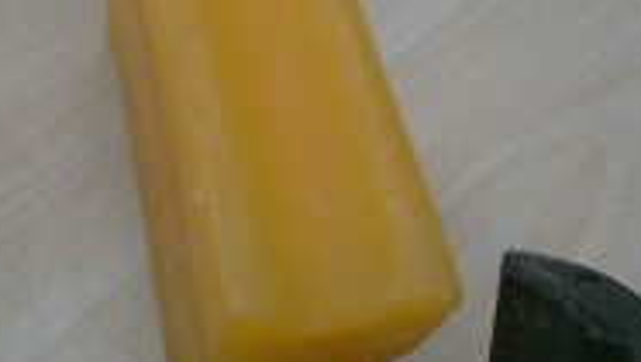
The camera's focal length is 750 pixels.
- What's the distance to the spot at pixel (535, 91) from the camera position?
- 22.7 cm
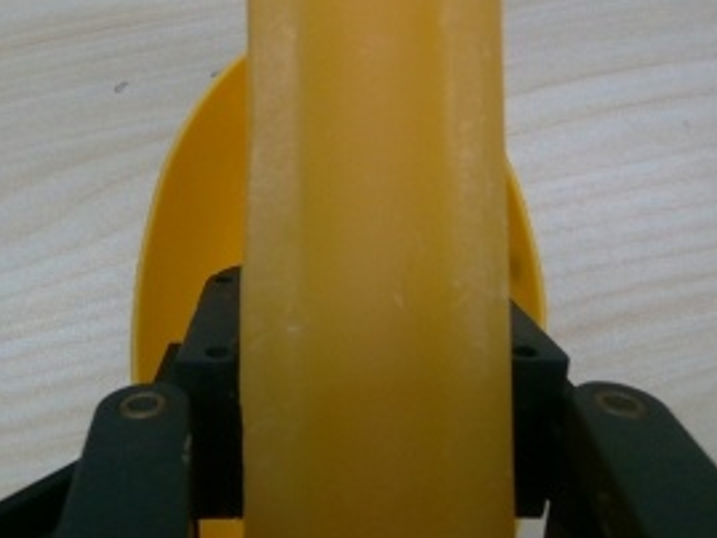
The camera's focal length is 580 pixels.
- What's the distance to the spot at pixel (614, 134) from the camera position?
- 18.3 cm
